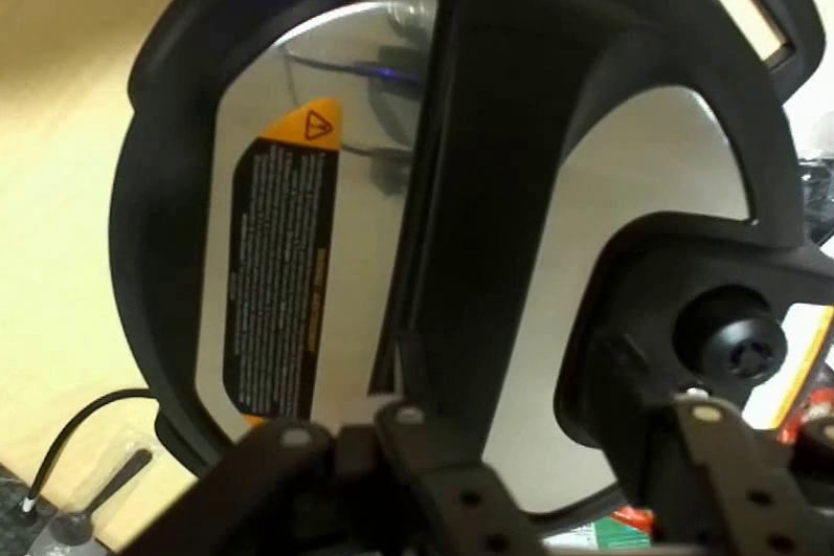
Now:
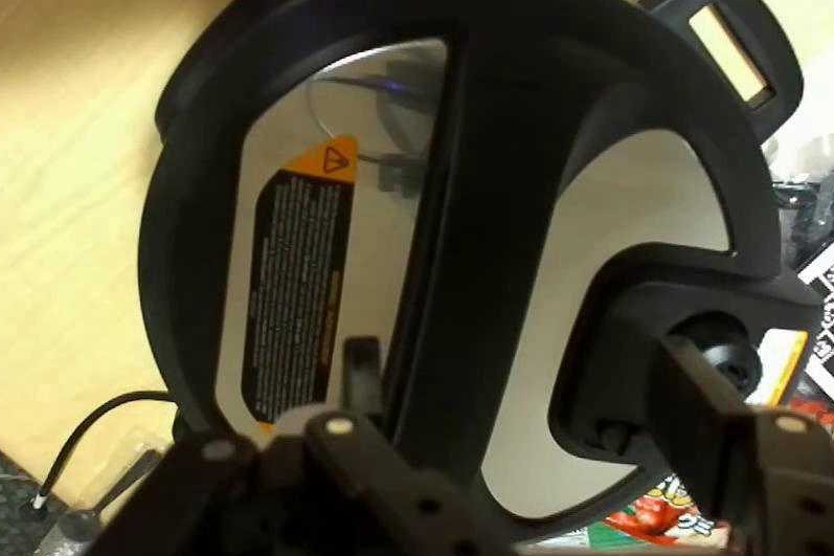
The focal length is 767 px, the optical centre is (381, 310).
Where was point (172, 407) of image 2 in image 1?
[154, 404]
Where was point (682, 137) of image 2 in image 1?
[698, 95]
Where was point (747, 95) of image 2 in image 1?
[765, 54]
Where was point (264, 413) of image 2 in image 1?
[248, 404]
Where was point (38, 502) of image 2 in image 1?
[27, 505]
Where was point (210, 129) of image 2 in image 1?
[182, 95]
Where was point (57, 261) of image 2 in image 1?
[39, 254]
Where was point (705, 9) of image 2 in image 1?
out of view
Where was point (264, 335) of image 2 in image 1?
[246, 320]
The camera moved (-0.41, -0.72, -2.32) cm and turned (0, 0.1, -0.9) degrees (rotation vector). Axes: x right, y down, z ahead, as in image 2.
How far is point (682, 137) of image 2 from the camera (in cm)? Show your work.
In image 1: (698, 95)
Lens distortion: small
With the camera's turn undone = (698, 95) rotated by (0, -0.1, 0.9) degrees = (700, 100)
Disparity in y = 100 - 137 = -37 px
Pixels from centre = 100 - 310 = -210 px
Depth = (focal length * move down - pixels from centre * move ahead) / disparity = (767 * (-0.72) - (-210) * (-2.32)) / (-37) = (-552.24 - 487.2) / (-37) = -1039.44 / (-37) = 28.1 cm
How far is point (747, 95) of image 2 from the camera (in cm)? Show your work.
In image 1: (765, 54)
Lens distortion: small
With the camera's turn undone = (765, 54) rotated by (0, -0.1, 0.9) degrees = (767, 60)
Disparity in y = 60 - 95 = -35 px
Pixels from centre = 60 - 310 = -250 px
Depth = (focal length * move down - pixels from centre * move ahead) / disparity = (767 * (-0.72) - (-250) * (-2.32)) / (-35) = (-552.24 - 580) / (-35) = -1132.24 / (-35) = 32.3 cm
